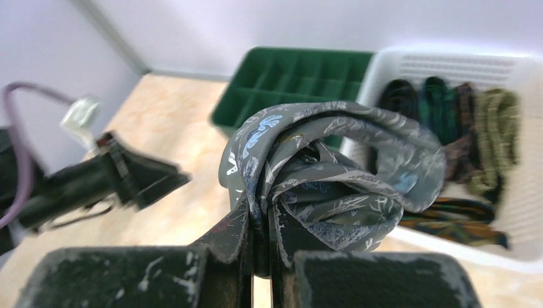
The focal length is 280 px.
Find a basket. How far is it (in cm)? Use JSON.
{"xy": [508, 70], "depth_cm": 45.0}
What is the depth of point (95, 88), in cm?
80.5
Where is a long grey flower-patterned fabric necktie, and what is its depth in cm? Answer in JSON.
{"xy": [280, 167], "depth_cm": 12.3}
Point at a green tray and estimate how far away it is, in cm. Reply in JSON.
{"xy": [283, 75], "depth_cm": 66.0}
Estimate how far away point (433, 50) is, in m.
0.485
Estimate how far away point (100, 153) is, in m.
0.349
